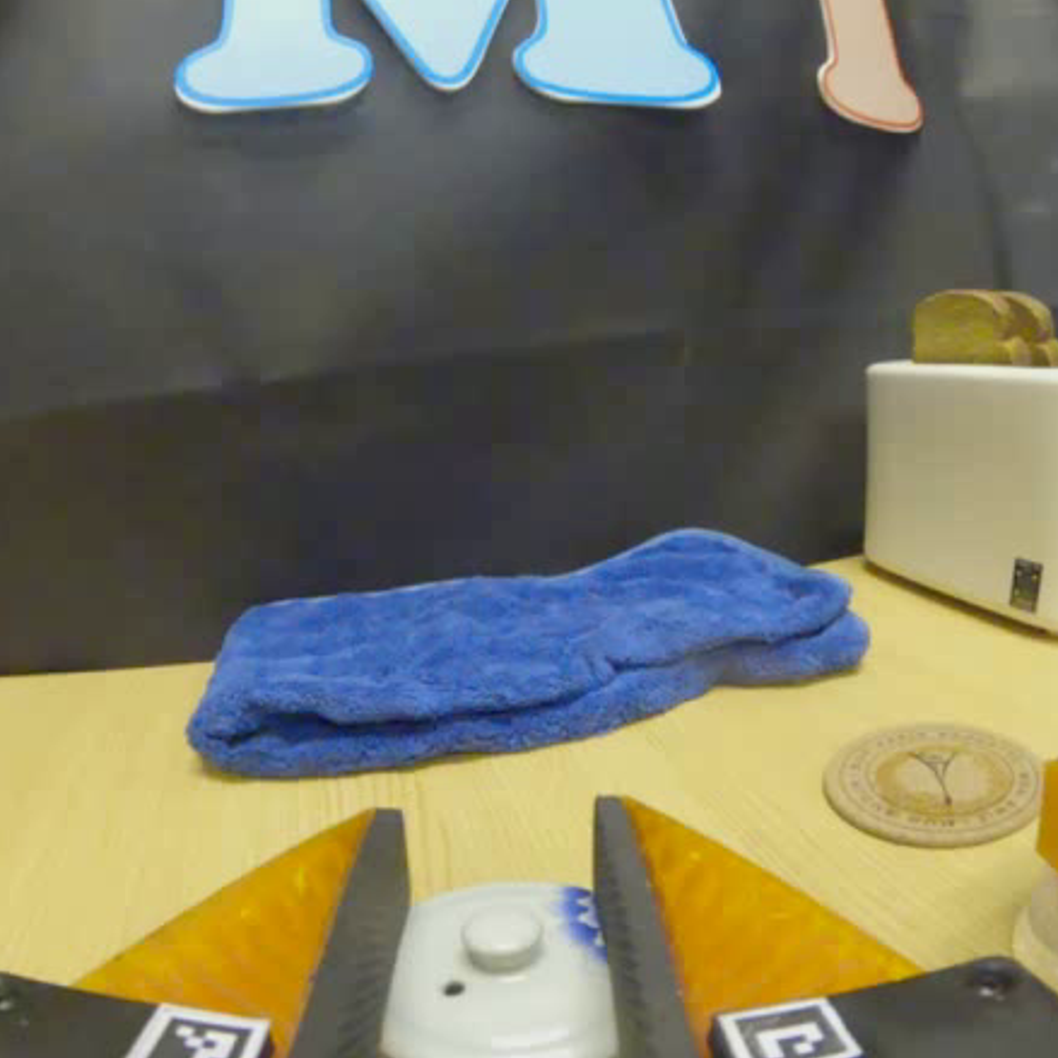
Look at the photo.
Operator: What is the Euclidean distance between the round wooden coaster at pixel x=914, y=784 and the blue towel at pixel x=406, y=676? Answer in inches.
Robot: Approximately 9.8 in.
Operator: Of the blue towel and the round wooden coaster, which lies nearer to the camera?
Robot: The round wooden coaster.
